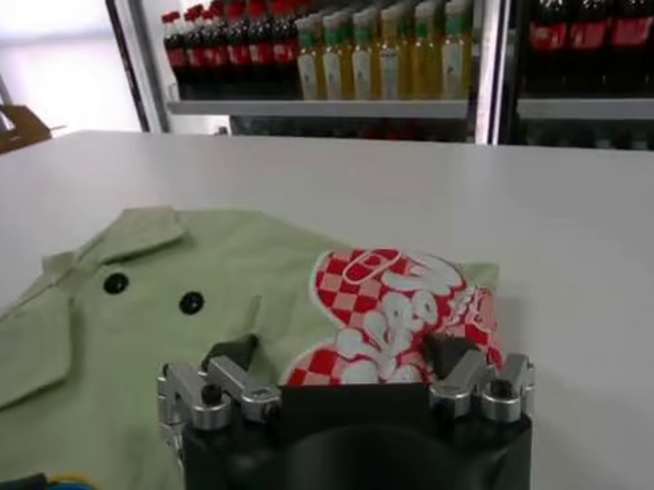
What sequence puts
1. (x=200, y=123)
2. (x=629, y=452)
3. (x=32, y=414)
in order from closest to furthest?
(x=629, y=452), (x=32, y=414), (x=200, y=123)

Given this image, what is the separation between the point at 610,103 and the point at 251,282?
89.3 cm

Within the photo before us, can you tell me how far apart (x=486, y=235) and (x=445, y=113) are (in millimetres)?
748

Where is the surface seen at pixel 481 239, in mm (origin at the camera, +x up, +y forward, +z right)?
(5, 335, 118)

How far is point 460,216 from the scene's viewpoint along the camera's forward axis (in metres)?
0.369

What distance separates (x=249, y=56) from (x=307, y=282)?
1056 millimetres

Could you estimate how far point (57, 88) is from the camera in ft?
8.169

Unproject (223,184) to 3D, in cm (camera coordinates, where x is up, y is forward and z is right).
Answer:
(6.7, 49.1, -11.5)

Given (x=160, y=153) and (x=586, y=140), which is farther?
(x=586, y=140)

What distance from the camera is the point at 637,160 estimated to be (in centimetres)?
42.9

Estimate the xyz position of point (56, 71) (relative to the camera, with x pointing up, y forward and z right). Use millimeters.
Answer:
(954, 2431, -1486)

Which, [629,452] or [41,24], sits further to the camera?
[41,24]

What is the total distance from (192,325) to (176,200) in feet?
0.740

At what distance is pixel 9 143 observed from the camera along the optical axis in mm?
2512

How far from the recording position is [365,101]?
1086 millimetres

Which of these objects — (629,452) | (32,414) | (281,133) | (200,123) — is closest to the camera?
(629,452)

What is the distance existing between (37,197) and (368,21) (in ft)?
2.694

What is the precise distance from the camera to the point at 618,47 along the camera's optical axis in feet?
2.784

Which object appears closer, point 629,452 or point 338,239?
point 629,452

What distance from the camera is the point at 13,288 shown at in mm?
343

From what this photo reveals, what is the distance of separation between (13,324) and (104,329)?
0.211 ft

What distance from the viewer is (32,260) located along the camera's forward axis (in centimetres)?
38.3

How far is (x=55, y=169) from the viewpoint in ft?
2.010
